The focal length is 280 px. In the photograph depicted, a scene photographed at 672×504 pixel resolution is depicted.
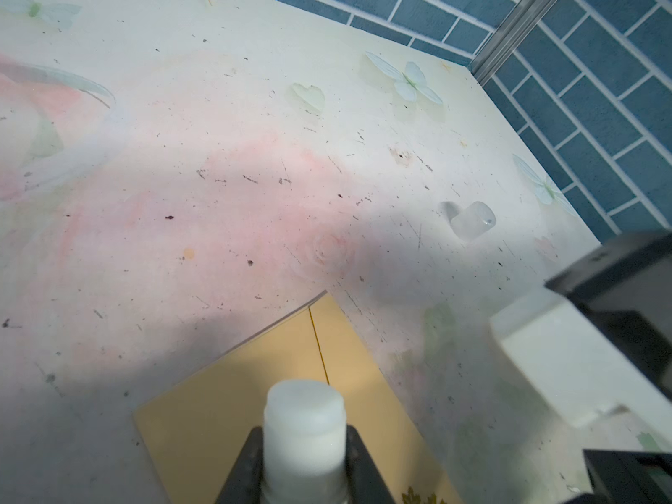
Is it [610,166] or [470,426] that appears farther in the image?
[610,166]

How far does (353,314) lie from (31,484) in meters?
0.152

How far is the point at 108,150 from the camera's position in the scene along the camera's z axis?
0.148 metres

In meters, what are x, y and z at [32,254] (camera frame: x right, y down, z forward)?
(-0.131, 0.000, 0.107)

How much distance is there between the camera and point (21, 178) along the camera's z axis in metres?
0.119

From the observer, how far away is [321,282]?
174mm

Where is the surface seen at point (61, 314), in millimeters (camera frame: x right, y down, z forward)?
(-114, 24, 102)

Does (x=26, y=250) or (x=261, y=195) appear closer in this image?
(x=26, y=250)

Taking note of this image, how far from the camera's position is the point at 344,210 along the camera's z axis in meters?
0.218

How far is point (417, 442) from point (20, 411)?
0.175m

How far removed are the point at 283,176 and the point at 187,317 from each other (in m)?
0.116

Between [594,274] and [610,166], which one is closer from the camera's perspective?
[594,274]

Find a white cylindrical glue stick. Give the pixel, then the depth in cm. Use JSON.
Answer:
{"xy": [304, 419], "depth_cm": 6.6}

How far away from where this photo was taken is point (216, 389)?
116mm

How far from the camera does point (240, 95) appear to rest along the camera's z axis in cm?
22.6

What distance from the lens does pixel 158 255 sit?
0.437 feet

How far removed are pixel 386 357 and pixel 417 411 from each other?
3.2 centimetres

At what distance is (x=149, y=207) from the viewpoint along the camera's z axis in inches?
5.64
